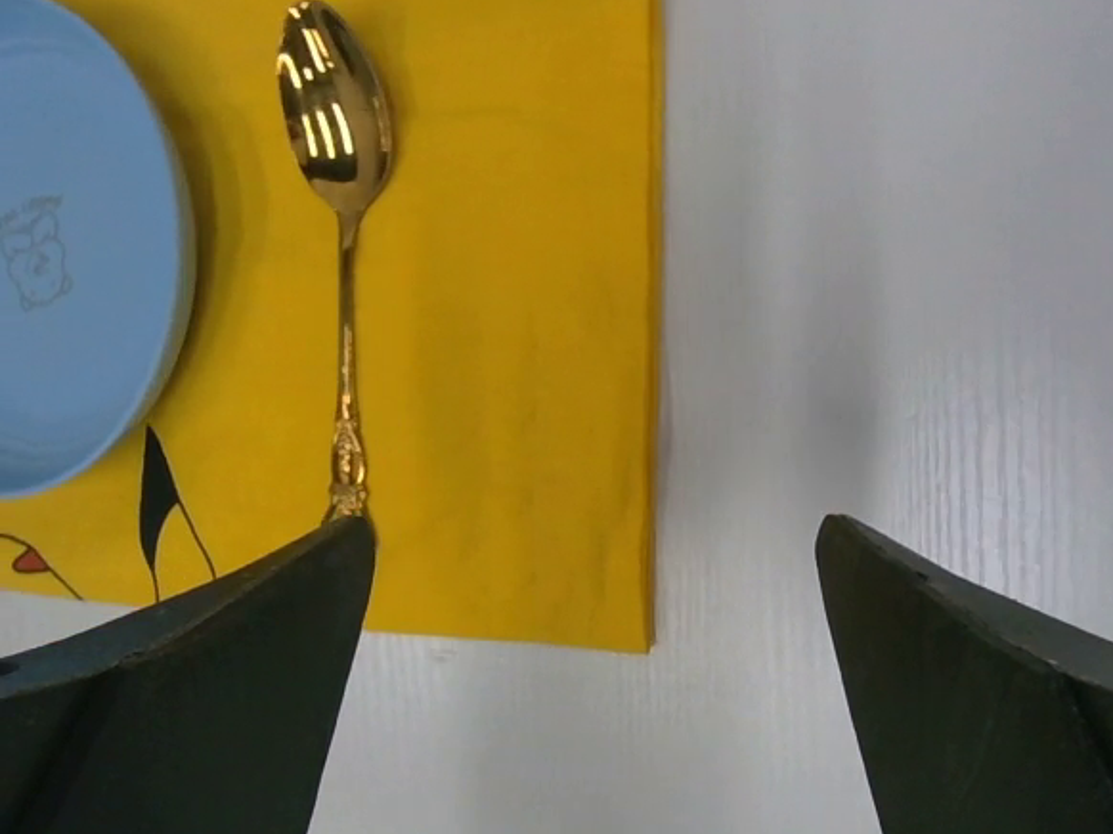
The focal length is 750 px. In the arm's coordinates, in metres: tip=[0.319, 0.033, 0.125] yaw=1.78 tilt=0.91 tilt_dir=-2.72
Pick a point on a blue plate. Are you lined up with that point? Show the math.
Blue plate: at (96, 205)
Where the gripper would land if lowered vertically: (680, 496)
Offset right in the picture ≈ -0.243 m
Offset up in the picture ≈ 0.114 m
Picture right, in the arm's axes = (cos(yaw), sin(yaw)) = (cos(1.78), sin(1.78)) = (-0.208, 0.978)
Picture up, in the arm's axes = (-sin(yaw), cos(yaw)) = (-0.978, -0.208)
Move = offset right × picture right + offset up × picture up = -0.243 × (-0.208, 0.978) + 0.114 × (-0.978, -0.208) = (-0.061, -0.261) m
New position = tip + move = (0.319, 0.033) + (-0.061, -0.261) = (0.258, -0.228) m
Distance to move = √((-0.061)² + (-0.261)²) = 0.268 m
Lined up (within 0.02 m)? 0.268 ≥ 0.02, so no
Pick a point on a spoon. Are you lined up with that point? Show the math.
Spoon: at (333, 100)
Where the gripper would land if lowered vertically: (680, 496)
Offset right in the picture ≈ -0.113 m
Offset up in the picture ≈ 0.132 m
Picture right, in the arm's axes = (cos(yaw), sin(yaw)) = (cos(1.78), sin(1.78)) = (-0.208, 0.978)
Picture up, in the arm's axes = (-sin(yaw), cos(yaw)) = (-0.978, -0.208)
Move = offset right × picture right + offset up × picture up = -0.113 × (-0.208, 0.978) + 0.132 × (-0.978, -0.208) = (-0.106, -0.138) m
New position = tip + move = (0.319, 0.033) + (-0.106, -0.138) = (0.213, -0.105) m
Distance to move = √((-0.106)² + (-0.138)²) = 0.174 m
Lined up (within 0.02 m)? 0.174 ≥ 0.02, so no
